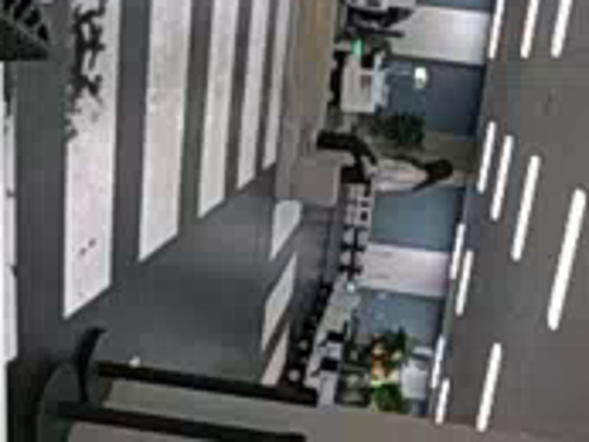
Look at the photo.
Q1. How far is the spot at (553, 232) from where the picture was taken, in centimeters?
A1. 717.8cm

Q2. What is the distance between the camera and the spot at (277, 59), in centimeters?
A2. 591.9cm

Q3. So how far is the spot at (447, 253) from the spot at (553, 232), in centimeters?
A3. 830.4cm

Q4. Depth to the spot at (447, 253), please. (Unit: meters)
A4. 15.433m

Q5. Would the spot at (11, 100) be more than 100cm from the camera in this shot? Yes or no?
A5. yes

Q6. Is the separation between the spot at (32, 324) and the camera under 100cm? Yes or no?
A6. no

